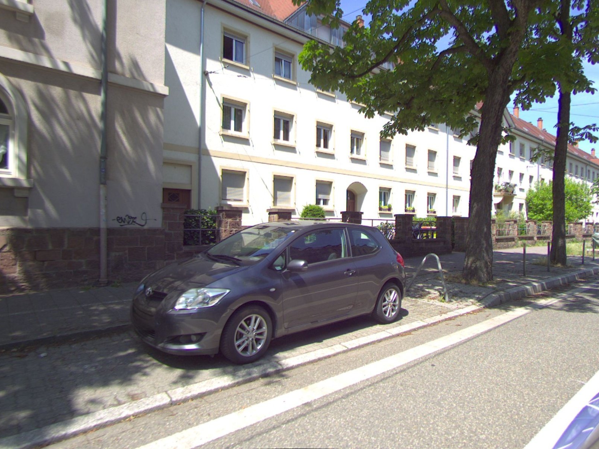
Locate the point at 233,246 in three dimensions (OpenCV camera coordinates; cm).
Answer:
(-97, 31, 550)

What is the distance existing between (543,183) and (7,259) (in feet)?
141

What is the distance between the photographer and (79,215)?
23.7 ft

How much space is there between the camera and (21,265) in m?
6.58

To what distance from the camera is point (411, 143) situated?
978 inches

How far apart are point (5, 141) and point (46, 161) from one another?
729 mm

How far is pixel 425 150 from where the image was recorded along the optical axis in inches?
1021

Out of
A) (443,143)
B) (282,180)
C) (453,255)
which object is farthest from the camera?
(443,143)

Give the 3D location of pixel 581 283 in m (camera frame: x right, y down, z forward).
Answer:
(7.73, 1.54, 10.18)

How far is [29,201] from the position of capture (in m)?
6.68

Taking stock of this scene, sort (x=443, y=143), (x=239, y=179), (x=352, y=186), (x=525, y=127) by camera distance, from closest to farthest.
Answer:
(x=239, y=179) → (x=352, y=186) → (x=443, y=143) → (x=525, y=127)

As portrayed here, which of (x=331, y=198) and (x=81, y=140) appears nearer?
(x=81, y=140)

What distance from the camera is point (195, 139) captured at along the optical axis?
1503 cm

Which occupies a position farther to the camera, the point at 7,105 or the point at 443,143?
the point at 443,143

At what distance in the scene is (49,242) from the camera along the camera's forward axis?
22.4ft

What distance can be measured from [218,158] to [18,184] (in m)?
9.48

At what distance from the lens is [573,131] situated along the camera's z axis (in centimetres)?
1289

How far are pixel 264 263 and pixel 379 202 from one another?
1921 centimetres

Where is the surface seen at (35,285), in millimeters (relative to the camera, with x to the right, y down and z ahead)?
(-4749, 1054, 6699)

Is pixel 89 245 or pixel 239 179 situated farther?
pixel 239 179

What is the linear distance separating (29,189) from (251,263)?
5055 millimetres

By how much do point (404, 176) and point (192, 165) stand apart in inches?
575

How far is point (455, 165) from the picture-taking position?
2886 centimetres
